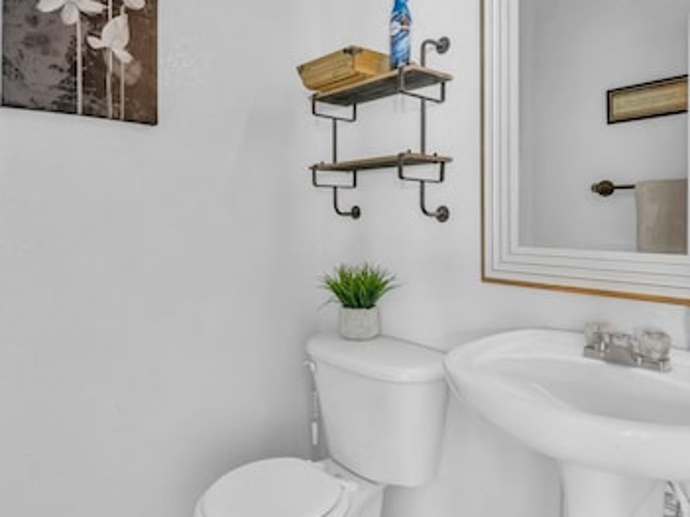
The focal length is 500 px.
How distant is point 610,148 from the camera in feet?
3.84

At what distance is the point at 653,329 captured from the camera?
110cm

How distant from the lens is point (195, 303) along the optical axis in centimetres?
155

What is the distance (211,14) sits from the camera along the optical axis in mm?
1505

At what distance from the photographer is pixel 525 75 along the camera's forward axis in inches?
49.9

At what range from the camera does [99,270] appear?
1.35 metres

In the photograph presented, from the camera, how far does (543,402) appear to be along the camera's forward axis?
0.87m

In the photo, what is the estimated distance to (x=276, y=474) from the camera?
1.38m

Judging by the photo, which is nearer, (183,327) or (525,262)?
(525,262)

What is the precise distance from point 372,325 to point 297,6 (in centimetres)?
114

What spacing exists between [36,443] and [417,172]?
128 cm

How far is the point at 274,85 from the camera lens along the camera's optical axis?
167cm

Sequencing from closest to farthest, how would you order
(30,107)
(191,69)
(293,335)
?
(30,107)
(191,69)
(293,335)

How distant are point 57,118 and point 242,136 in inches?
21.9

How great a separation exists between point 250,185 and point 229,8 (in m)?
0.58

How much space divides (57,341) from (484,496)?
1213mm

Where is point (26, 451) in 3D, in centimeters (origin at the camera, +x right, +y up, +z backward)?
(-83, -49, -128)

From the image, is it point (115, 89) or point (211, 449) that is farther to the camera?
point (211, 449)

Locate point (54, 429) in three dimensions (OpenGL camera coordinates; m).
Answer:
(-0.78, -0.45, -1.32)

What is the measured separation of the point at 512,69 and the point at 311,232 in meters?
0.86

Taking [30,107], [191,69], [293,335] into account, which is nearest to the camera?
[30,107]

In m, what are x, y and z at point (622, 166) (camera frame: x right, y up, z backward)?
(0.60, 0.21, -1.16)
